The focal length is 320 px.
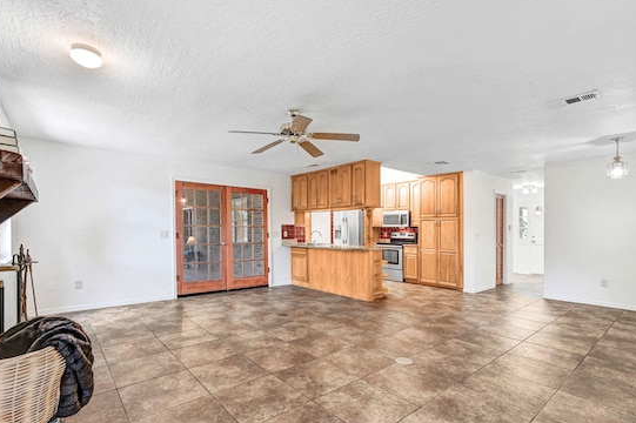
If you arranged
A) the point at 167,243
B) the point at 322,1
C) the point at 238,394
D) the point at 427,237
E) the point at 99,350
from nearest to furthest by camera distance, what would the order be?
the point at 322,1, the point at 238,394, the point at 99,350, the point at 167,243, the point at 427,237

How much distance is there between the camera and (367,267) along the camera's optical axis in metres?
5.25

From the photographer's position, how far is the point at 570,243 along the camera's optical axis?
17.8 ft

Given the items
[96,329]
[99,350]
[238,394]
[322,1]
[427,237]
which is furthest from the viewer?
[427,237]

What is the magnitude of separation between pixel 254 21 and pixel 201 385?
8.26 feet

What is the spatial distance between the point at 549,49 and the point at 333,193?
4024mm

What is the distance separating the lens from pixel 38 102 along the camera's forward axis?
2880 millimetres

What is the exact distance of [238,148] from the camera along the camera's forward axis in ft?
15.1

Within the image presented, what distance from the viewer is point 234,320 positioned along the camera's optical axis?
4015mm

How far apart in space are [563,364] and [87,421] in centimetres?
373

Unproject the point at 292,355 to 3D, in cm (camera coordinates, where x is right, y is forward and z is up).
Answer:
(-25, 291, -136)

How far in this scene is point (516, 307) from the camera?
497 cm

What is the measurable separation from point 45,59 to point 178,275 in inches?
153

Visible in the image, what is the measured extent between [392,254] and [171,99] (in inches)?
225

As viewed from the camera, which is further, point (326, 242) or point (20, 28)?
point (326, 242)

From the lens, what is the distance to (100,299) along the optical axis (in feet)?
14.8

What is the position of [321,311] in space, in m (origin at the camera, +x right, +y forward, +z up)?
(0.04, 4.49, -1.46)

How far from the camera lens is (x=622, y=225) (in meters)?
4.95

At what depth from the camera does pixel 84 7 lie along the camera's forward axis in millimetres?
1683

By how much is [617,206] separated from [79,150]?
8.03 metres

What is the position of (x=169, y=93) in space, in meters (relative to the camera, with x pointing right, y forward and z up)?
(-1.30, 2.75, 1.03)

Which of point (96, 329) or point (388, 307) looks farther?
point (388, 307)

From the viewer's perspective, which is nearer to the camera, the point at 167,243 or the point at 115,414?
the point at 115,414
